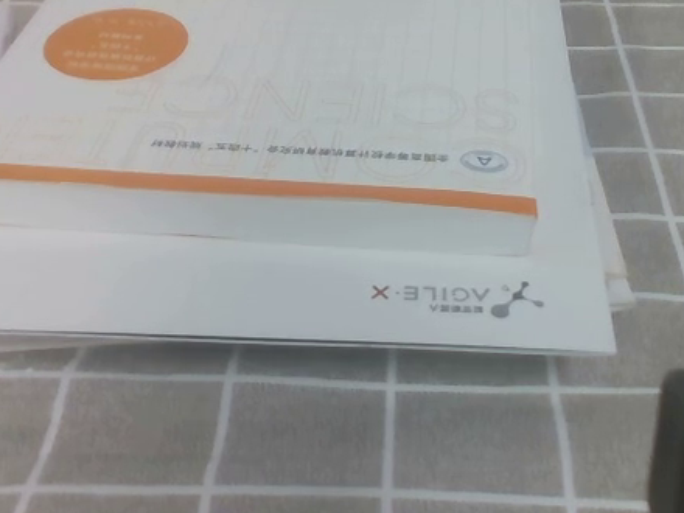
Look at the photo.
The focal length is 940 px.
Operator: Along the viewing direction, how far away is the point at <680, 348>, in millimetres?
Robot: That's 289 millimetres.
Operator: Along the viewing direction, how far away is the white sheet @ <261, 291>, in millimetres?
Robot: That's 284 millimetres.
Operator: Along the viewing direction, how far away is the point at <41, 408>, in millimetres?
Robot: That's 284 millimetres.
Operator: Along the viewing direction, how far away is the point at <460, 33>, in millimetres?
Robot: That's 358 millimetres.
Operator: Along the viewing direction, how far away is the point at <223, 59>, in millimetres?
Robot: That's 348 millimetres.
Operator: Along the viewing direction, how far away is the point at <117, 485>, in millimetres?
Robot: That's 262 millimetres.
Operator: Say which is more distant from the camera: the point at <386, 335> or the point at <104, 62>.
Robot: I think the point at <104, 62>.
